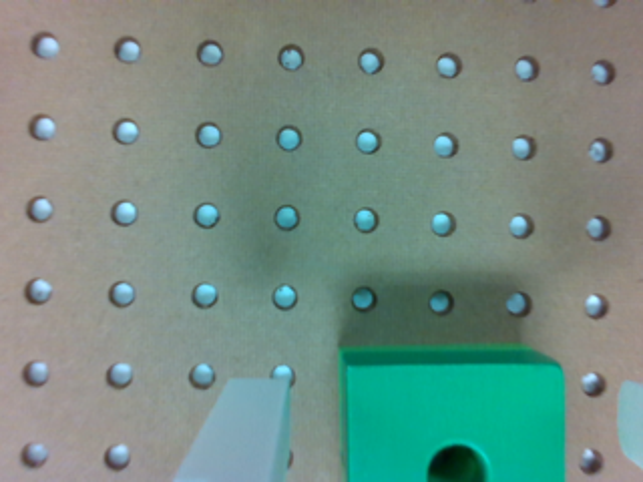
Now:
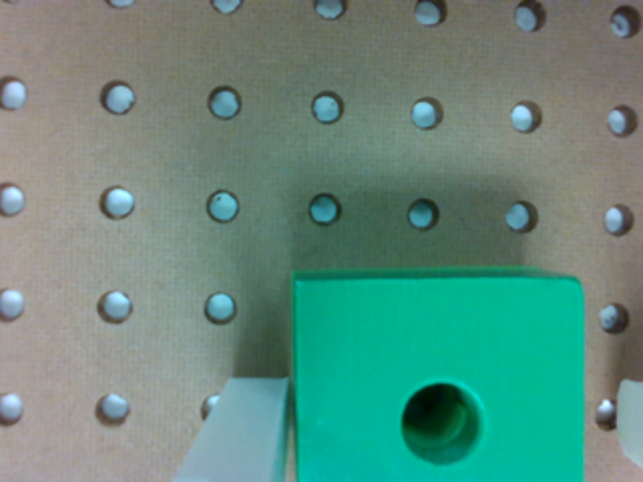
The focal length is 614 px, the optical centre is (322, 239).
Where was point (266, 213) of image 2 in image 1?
[318, 303]
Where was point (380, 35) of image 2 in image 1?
[407, 164]
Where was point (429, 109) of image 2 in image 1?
[445, 219]
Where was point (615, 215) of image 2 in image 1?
[594, 302]
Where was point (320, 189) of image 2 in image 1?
[360, 283]
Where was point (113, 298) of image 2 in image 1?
[200, 369]
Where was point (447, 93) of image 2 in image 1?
[459, 208]
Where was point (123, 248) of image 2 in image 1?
[209, 330]
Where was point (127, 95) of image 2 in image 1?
[213, 212]
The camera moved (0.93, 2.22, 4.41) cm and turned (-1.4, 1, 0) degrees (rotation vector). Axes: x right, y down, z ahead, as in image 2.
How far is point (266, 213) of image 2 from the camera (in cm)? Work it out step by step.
Same point in image 1: (318, 303)
Lens distortion: small
Corrected for the turn = (318, 303) rotated by (1.4, -1, 0) degrees = (307, 288)
Disparity in y = 288 - 213 = 75 px
Pixels from centre = 288 - 239 = 49 px
Depth = (focal length * move down - pixels from centre * move ahead) / disparity = (614 * 2.22 - 49 * 4.41) / 75 = (1363.08 - 216.09) / 75 = 1146.99 / 75 = 15.3 cm
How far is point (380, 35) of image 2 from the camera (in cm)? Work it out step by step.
Same point in image 1: (407, 164)
Lens distortion: small
Corrected for the turn = (407, 164) rotated by (1.4, -1, 0) degrees = (396, 149)
Disparity in y = 149 - 35 = 114 px
Pixels from centre = 149 - 239 = -90 px
Depth = (focal length * move down - pixels from centre * move ahead) / disparity = (614 * 2.22 - (-90) * 4.41) / 114 = (1363.08 - (-396.9)) / 114 = 1759.98 / 114 = 15.4 cm
